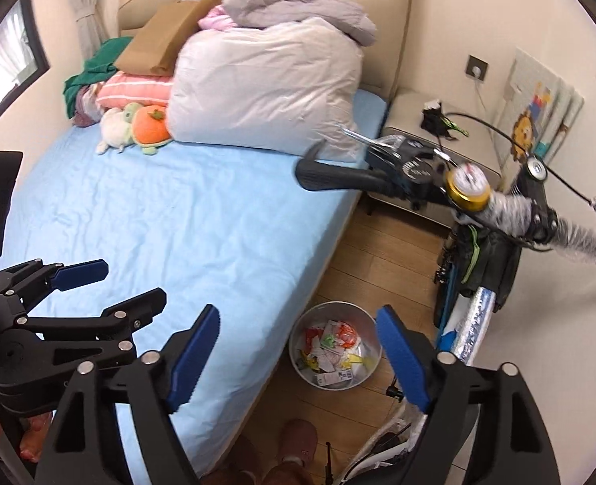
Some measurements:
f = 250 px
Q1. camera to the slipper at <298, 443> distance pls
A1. Judging by eye, the slipper at <298, 443> is 0.591 meters from the camera.

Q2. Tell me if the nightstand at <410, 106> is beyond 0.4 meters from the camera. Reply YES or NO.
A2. YES

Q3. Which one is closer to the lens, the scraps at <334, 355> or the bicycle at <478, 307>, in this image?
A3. Comparing the scraps at <334, 355> and the bicycle at <478, 307>, the smaller distance from the camera belongs to the bicycle.

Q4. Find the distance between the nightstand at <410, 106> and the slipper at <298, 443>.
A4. The nightstand at <410, 106> and the slipper at <298, 443> are 1.233 meters apart.

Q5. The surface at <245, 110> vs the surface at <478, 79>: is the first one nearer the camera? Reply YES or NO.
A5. YES

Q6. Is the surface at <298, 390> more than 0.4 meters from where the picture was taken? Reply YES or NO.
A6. YES

